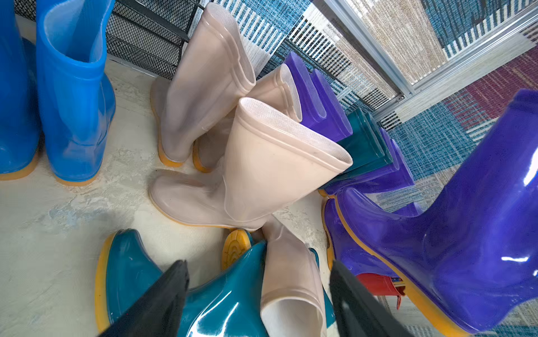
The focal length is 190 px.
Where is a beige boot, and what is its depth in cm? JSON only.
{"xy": [213, 77], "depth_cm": 30.2}
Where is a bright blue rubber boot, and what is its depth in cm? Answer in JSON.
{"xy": [77, 100], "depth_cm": 15.3}
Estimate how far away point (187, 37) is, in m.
0.452
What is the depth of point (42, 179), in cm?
28.8
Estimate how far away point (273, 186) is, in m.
0.266
